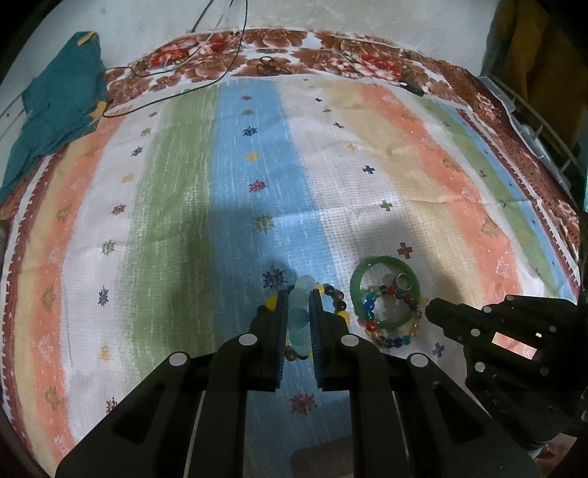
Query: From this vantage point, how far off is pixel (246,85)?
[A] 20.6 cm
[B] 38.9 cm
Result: B
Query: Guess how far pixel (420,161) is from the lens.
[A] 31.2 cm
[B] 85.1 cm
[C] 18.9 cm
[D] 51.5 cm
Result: A
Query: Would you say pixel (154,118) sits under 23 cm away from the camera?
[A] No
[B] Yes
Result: A
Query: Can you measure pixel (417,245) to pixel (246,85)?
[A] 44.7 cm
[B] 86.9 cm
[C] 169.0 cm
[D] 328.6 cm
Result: A
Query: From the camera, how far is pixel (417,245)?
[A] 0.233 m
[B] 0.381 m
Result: A
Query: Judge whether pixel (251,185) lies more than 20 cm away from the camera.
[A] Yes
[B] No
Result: A
